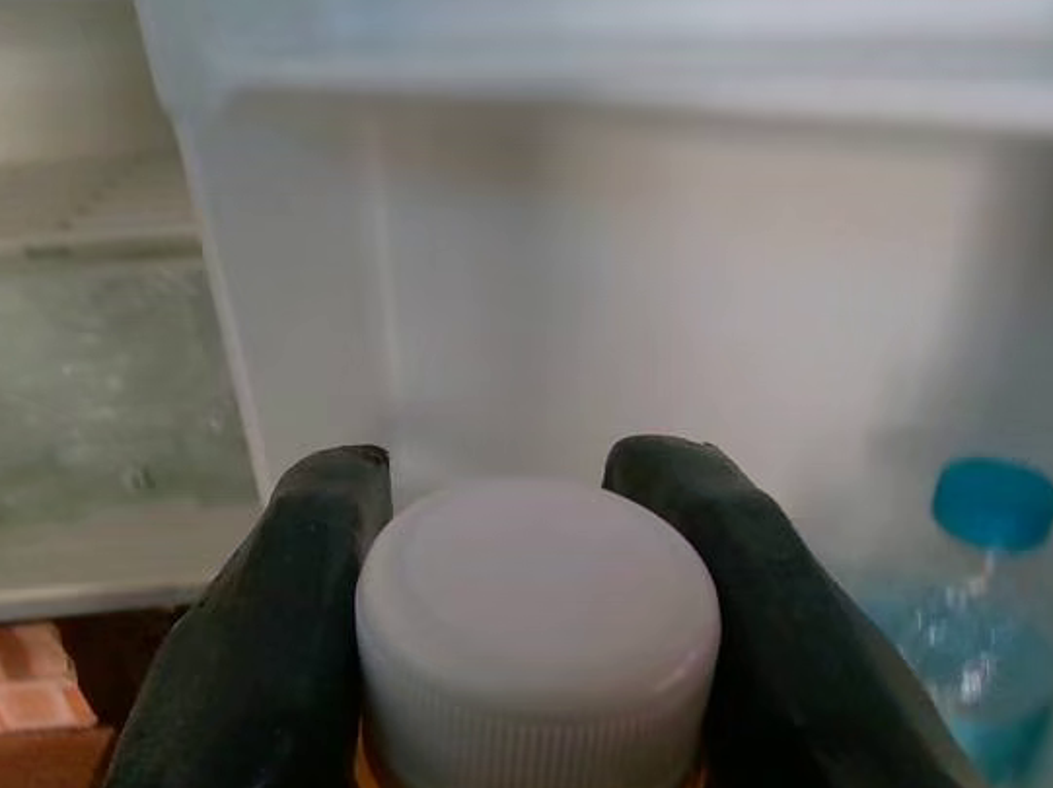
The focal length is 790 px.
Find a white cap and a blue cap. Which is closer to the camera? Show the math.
White cap: at (540, 619), depth ≈ 6.1 cm
Blue cap: at (993, 502), depth ≈ 21.0 cm
Depths: 6.1 < 21.0
Closer: white cap
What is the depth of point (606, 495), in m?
0.074
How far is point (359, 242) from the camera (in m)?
0.355
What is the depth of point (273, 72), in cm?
28.9
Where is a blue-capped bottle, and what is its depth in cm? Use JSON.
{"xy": [964, 631], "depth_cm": 21.5}
